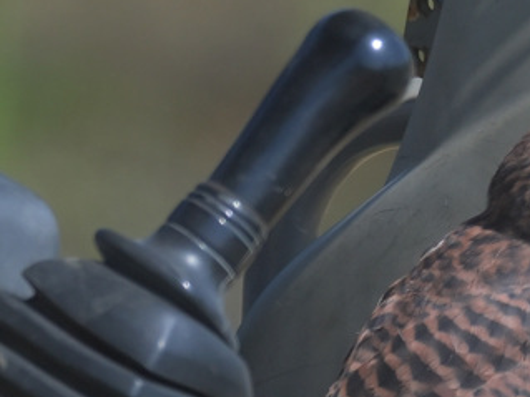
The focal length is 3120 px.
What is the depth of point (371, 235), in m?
1.549
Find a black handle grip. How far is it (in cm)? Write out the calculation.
Pixel: (271, 160)
Edge pixels: (155, 288), (387, 27)
Size in the image = sqrt((387 - 155)^2 + (288 - 27)^2) = 349 px
True size ≈ 13.6 cm
Depth = focal length * true size / size in the image = 3120 * 13.6 / 349 = 121.6 cm
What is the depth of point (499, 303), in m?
1.436
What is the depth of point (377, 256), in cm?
154.4
